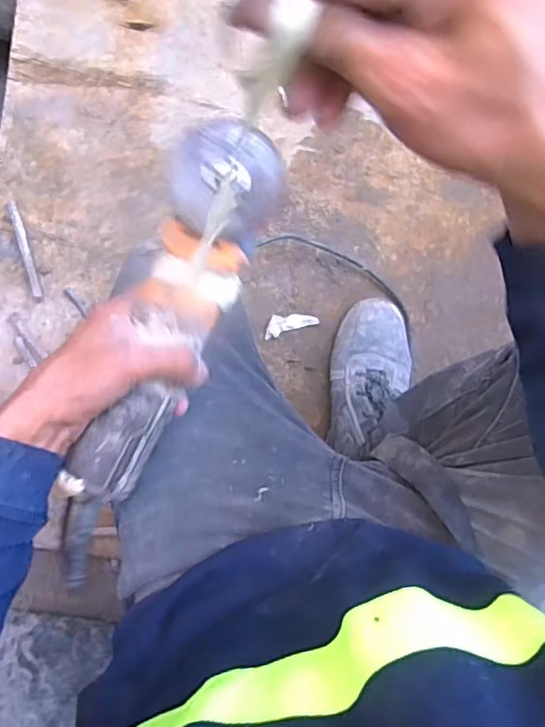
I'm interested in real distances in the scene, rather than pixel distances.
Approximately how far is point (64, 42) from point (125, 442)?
55.0 cm

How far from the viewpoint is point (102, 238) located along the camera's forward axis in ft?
2.425

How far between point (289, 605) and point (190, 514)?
14.0 centimetres

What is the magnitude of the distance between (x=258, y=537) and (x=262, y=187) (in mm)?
276

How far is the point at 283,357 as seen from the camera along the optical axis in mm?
791

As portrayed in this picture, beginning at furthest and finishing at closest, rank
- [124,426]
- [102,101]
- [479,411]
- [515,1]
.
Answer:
[102,101] → [479,411] → [124,426] → [515,1]

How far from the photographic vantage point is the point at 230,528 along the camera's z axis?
0.478m

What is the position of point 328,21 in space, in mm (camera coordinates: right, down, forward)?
(21, -125, 193)

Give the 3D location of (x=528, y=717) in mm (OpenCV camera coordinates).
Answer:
(103, 141, 228)

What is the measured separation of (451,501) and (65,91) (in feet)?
2.118

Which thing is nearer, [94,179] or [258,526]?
[258,526]

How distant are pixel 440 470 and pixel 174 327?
9.50 inches

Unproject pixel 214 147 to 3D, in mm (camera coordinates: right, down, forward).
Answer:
(-41, -155, 388)

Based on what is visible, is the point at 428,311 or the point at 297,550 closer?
the point at 297,550

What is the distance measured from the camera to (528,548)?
42.2 cm

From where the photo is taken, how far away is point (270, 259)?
2.499ft

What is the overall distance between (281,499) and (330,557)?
7.7cm

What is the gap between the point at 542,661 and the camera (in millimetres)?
261

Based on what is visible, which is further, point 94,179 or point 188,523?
point 94,179

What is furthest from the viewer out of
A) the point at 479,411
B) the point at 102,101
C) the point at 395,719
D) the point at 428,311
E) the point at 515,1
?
the point at 428,311

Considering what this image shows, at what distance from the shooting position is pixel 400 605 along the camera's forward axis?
0.310 metres

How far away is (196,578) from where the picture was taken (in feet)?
1.514

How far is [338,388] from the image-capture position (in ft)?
2.448
